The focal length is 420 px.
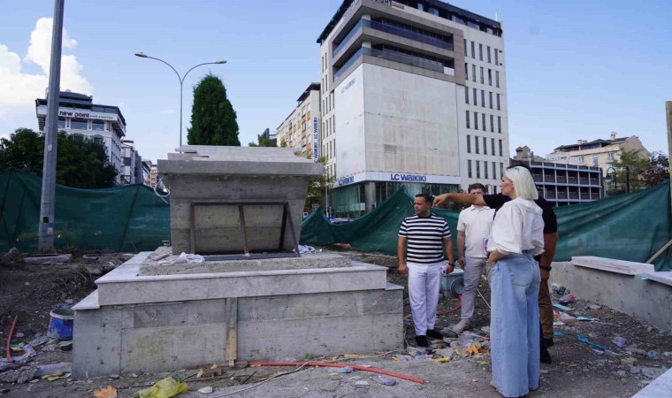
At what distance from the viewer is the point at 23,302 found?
6.31 m

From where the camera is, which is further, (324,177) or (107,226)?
(324,177)

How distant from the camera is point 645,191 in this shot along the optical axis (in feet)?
26.7

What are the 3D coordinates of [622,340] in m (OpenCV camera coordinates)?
(3.52, 1.74, 5.11)

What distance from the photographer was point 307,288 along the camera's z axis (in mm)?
4402

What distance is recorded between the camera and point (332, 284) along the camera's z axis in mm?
4484

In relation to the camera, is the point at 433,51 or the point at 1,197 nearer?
the point at 1,197

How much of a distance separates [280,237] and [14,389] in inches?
122

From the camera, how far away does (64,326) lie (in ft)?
17.0

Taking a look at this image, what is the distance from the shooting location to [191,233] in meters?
4.94

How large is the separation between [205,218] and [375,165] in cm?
4090

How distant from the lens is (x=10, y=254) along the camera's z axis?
8391 millimetres

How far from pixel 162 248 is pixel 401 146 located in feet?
141

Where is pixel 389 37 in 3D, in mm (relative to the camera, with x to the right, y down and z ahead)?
(6070, -18310, 47281)

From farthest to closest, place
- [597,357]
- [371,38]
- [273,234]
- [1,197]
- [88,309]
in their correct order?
[371,38], [1,197], [273,234], [597,357], [88,309]

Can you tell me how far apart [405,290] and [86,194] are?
8.49 meters

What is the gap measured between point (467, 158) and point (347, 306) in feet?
167

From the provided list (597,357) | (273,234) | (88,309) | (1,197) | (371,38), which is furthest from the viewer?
(371,38)

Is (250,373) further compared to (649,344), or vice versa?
(649,344)

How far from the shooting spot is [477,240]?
5.62 meters

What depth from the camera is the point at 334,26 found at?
54.5 metres

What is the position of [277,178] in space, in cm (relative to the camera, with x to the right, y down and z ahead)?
(-74, -26, 524)

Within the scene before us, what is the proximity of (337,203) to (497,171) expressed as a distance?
2190 centimetres
